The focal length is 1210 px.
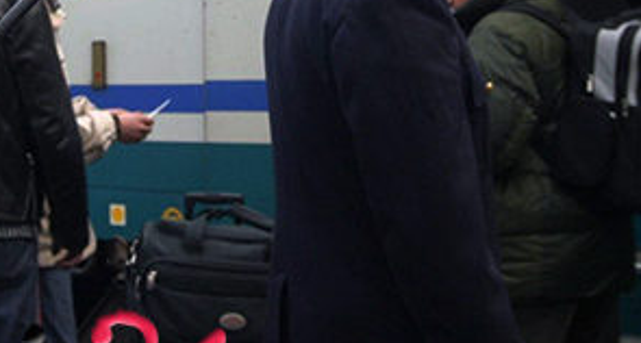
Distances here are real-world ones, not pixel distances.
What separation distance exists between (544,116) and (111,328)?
145 cm

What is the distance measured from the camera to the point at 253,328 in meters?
3.04

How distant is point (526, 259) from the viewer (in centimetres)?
285

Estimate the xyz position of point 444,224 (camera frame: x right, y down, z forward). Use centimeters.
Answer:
(17, 7, 163)

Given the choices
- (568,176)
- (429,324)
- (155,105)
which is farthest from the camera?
(155,105)

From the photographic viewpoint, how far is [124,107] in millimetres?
4017

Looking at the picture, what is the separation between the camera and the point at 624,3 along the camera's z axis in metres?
4.68

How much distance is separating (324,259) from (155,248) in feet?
4.76

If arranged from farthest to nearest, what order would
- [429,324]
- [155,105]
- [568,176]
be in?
[155,105] → [568,176] → [429,324]

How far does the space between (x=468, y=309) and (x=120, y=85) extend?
2575 mm

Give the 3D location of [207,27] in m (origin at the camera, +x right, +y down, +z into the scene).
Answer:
(-0.35, -0.45, 3.75)

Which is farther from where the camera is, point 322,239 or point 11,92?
point 11,92

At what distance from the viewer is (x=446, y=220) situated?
1.63 m

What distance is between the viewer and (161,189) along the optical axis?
3976 millimetres

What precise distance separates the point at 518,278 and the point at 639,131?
1.50 ft

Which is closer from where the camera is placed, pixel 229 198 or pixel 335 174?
pixel 335 174

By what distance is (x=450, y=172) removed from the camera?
64.6 inches

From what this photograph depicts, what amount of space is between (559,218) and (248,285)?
2.58ft

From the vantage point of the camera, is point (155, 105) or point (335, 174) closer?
point (335, 174)

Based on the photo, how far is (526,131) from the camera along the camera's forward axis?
283cm

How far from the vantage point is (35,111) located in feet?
9.64

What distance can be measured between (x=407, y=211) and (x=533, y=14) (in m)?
1.38

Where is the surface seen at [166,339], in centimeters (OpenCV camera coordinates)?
(-40, 43, 313)
